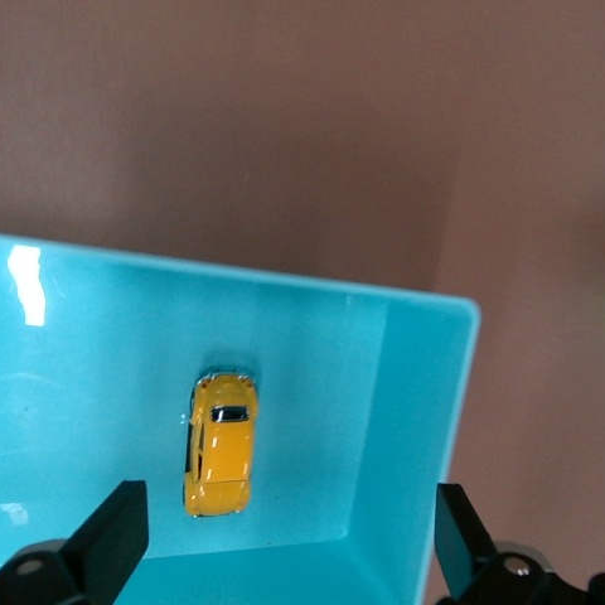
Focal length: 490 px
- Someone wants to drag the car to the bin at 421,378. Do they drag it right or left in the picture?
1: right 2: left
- 1
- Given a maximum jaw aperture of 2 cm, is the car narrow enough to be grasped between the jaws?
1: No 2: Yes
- 1
